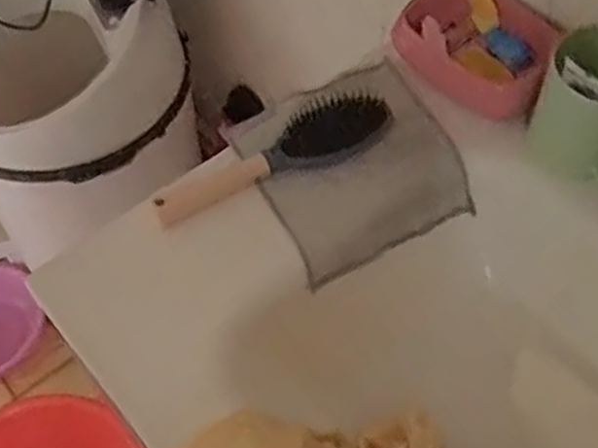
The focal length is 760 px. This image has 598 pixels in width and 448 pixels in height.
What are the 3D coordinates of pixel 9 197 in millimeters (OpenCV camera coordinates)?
(-559, -51, 1453)

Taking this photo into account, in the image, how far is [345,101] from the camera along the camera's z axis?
68.9 cm

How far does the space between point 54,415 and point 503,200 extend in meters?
0.95

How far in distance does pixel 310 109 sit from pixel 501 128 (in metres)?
0.17

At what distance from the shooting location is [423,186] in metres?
0.68

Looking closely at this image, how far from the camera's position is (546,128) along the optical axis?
2.152 feet

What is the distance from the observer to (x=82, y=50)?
120.8cm

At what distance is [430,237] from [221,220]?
0.606 feet

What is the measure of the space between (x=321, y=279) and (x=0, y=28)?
2.642ft

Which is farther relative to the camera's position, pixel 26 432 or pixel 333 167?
pixel 26 432

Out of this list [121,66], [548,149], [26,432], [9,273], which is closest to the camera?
[548,149]

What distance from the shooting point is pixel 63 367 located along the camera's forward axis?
4.701 feet

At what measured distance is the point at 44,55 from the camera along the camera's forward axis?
1212 mm

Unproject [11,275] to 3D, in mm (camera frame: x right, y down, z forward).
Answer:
(-566, 101, 1481)

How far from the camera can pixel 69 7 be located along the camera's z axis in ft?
3.85

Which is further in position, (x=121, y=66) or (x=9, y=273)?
(x=9, y=273)

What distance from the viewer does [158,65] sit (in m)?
1.13

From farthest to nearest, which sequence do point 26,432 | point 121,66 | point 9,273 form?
point 9,273
point 26,432
point 121,66

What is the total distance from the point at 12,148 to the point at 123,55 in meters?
0.20

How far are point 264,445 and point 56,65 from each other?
86.8 cm

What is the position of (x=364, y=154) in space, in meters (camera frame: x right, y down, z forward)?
(0.058, -0.062, 0.679)

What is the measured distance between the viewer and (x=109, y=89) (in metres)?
1.07

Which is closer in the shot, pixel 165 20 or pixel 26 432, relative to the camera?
pixel 165 20
